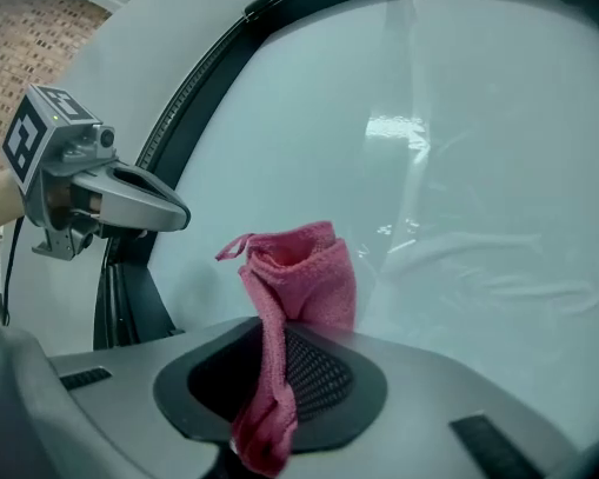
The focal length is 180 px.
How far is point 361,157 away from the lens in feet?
0.43

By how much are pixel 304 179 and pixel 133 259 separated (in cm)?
38.3

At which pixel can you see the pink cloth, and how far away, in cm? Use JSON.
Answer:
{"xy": [298, 297], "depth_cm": 10.7}

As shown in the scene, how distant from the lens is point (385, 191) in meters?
0.12

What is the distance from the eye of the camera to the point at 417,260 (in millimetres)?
99

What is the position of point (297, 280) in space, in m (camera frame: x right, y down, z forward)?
(-0.001, 0.024, 0.104)

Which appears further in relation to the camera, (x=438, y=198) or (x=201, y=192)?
(x=201, y=192)

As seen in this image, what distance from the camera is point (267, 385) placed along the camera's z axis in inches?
3.79

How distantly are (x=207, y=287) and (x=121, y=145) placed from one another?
0.39 m

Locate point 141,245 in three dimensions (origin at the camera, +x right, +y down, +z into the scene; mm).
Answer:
(-327, 15, 288)

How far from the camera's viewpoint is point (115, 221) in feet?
0.33

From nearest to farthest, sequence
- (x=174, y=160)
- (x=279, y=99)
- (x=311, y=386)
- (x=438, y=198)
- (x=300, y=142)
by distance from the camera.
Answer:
1. (x=311, y=386)
2. (x=438, y=198)
3. (x=300, y=142)
4. (x=279, y=99)
5. (x=174, y=160)

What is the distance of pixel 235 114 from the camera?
0.860 feet

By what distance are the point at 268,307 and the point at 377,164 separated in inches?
5.00

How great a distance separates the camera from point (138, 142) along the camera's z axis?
0.28 metres

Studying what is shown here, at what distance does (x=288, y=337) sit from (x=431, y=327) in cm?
8.4

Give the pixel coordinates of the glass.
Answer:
(468, 168)

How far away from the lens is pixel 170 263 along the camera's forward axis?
10.02 inches

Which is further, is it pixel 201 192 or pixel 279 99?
pixel 201 192
